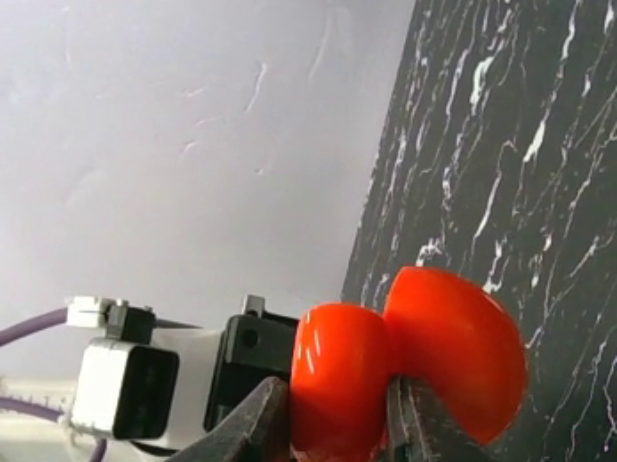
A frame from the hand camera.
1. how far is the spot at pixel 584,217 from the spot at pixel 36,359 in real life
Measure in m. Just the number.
0.764
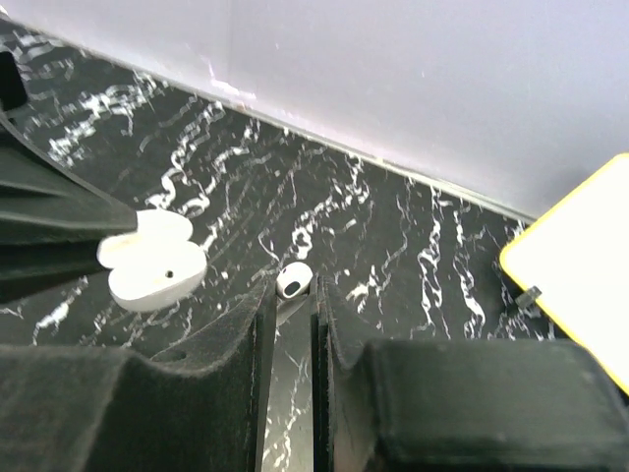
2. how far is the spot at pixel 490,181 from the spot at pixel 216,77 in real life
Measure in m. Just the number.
0.439
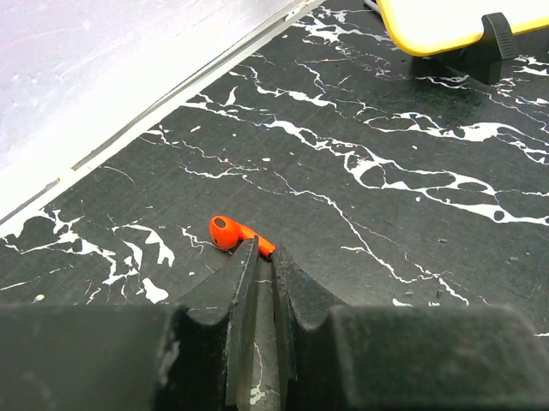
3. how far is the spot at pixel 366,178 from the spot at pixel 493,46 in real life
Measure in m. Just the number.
0.119
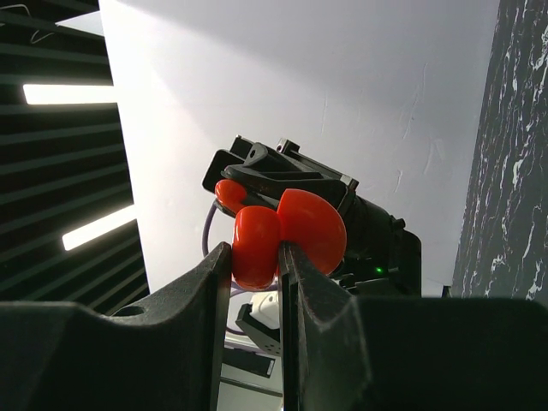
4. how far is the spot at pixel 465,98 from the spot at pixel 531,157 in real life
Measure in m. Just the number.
0.330
